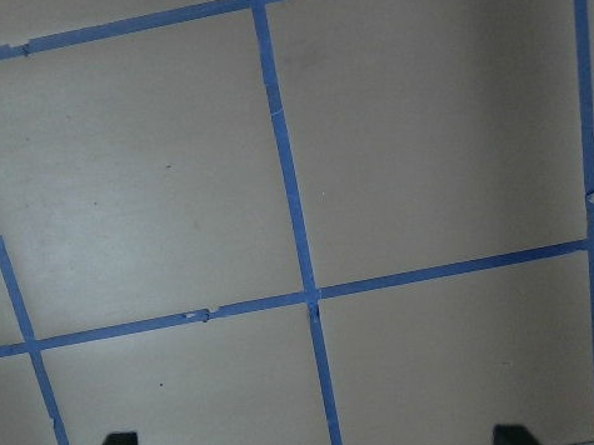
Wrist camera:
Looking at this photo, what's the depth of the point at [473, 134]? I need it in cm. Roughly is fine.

Around 47 cm

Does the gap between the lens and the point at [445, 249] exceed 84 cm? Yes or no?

No

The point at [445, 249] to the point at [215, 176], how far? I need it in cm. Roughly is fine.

Around 20 cm

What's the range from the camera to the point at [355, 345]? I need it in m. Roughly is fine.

Around 0.51 m

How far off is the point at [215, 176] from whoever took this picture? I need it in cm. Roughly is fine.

Around 47 cm

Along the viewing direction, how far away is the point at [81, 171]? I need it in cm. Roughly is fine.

Around 46 cm

